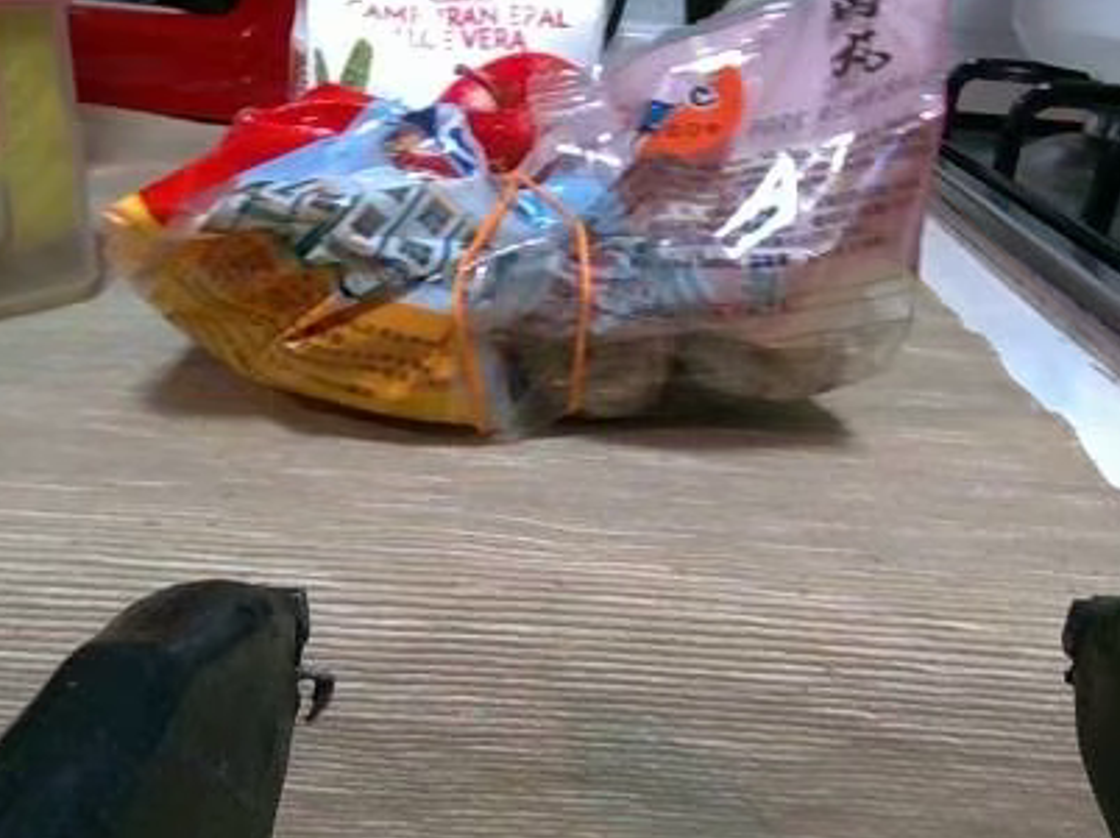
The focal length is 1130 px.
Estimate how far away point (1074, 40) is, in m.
0.462
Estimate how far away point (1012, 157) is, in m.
0.428
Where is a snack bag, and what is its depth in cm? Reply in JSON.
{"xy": [709, 221], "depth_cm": 16.6}
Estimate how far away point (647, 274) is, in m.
0.170
